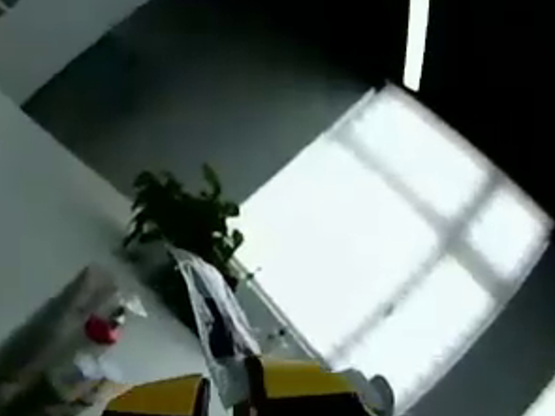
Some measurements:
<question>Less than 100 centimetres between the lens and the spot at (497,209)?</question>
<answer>No</answer>
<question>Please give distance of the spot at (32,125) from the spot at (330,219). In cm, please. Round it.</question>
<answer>200</answer>
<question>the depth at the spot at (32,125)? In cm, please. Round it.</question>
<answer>109</answer>
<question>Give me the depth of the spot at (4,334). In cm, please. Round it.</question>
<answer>36</answer>
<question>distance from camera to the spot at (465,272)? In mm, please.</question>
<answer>2429</answer>
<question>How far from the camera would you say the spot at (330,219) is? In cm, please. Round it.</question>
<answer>270</answer>
